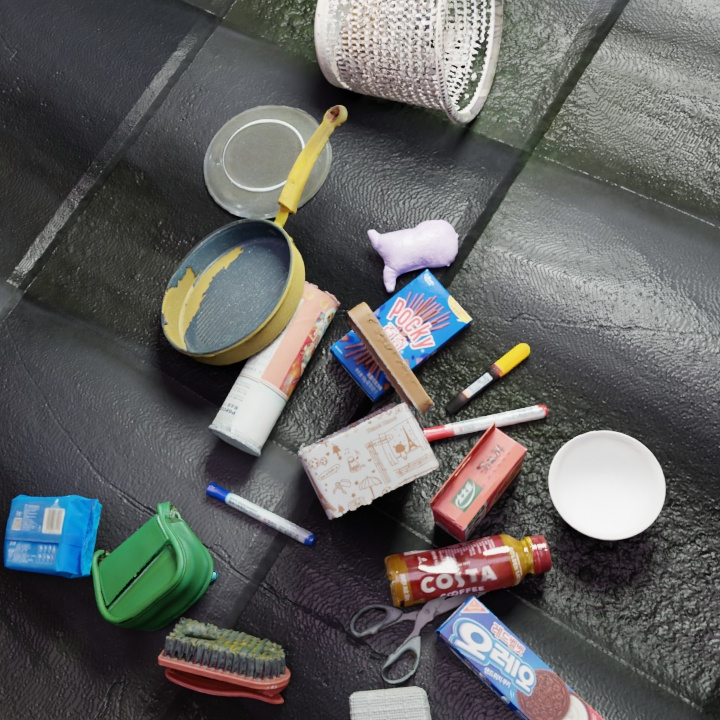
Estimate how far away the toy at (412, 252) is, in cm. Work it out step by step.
Edge pixels: (382, 260), (458, 235)
Real span across the line of sight ≈ 10.0 cm
Apparent span = √((458 - 382)² + (260 - 235)²) = 80 px
Focal length ≈ 920 px
Depth = focal length × real span / apparent span = 920 × 10.0 / 80 = 115.0 cm
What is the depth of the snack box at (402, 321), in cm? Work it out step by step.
Edge pixels: (349, 374), (449, 292)
Real span across the line of sight ≈ 15.9 cm
Apparent span = √((449 - 349)² + (374 - 292)²) = 129 px
Depth = focal length × real span / apparent span = 920 × 15.9 / 129 = 113.4 cm
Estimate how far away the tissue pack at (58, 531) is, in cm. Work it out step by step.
Edge pixels: (4, 536), (96, 536)
Real span across the line of sight ≈ 11.1 cm
Apparent span = 96 - 4 = 92 px
Depth = focal length × real span / apparent span = 920 × 11.1 / 92 = 111.0 cm
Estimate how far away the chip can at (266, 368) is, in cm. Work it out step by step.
Edge pixels: (318, 288), (232, 445)
Real span across the line of sight ≈ 21.9 cm
Apparent span = √((318 - 232)² + (445 - 288)²) = 179 px
Depth = focal length × real span / apparent span = 920 × 21.9 / 179 = 112.6 cm
